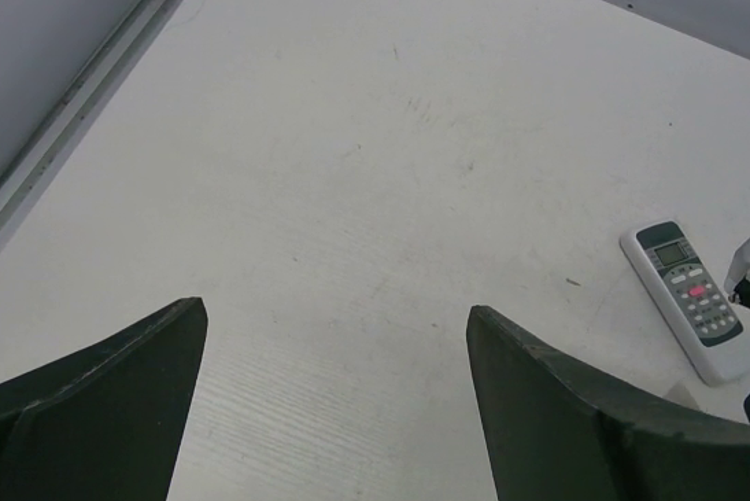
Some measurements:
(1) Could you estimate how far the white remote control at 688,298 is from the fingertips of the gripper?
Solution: 376 mm
